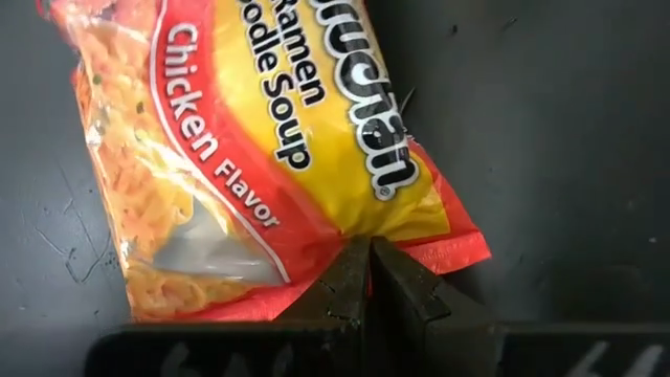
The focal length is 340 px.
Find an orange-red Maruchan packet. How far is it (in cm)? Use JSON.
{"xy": [259, 161], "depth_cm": 9.7}
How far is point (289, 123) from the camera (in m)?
0.097
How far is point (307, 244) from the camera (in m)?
0.098
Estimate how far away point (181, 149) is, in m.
0.100
